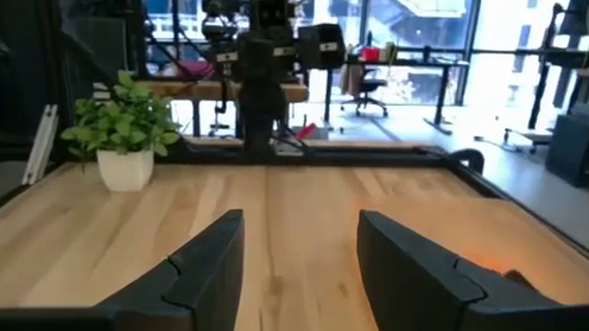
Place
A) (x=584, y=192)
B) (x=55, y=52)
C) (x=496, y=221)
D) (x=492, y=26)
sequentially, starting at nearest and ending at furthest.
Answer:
(x=496, y=221) → (x=55, y=52) → (x=584, y=192) → (x=492, y=26)

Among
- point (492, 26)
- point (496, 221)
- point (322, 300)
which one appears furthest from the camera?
point (492, 26)

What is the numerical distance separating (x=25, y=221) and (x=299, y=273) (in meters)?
0.364

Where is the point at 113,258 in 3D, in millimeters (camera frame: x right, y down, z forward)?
(-200, 102, 417)

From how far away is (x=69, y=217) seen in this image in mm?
495

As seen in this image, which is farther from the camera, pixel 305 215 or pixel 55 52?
pixel 55 52

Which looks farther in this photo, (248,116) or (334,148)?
(334,148)

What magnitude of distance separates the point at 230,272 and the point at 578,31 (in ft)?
14.117

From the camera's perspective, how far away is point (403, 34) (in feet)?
14.598

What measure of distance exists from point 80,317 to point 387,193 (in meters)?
0.624

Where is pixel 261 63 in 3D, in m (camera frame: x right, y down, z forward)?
(-0.044, -0.137, 0.518)

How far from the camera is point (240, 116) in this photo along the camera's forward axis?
710 mm

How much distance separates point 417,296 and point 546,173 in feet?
13.029

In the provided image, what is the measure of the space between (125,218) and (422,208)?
0.378 meters

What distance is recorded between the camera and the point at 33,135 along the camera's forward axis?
767mm

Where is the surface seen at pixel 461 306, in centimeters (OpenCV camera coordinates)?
(2.6, 2.2, 6.3)

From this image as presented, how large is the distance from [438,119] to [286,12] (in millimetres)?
4351

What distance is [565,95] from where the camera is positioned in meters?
3.831

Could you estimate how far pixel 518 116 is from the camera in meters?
4.558

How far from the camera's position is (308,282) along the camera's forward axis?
39.8cm

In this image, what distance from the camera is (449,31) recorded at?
4452 mm

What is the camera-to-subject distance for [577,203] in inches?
112.81

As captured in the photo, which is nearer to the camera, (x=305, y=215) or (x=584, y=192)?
(x=305, y=215)
